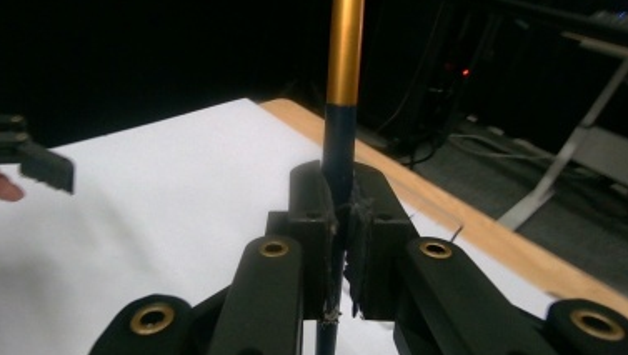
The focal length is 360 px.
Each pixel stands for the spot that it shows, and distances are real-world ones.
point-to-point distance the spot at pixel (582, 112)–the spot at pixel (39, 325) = 2.203 metres.
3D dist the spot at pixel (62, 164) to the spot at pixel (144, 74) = 1.156 metres.
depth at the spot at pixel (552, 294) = 0.424 metres.
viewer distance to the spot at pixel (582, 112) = 1.810 metres.
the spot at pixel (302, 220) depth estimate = 0.074 metres.
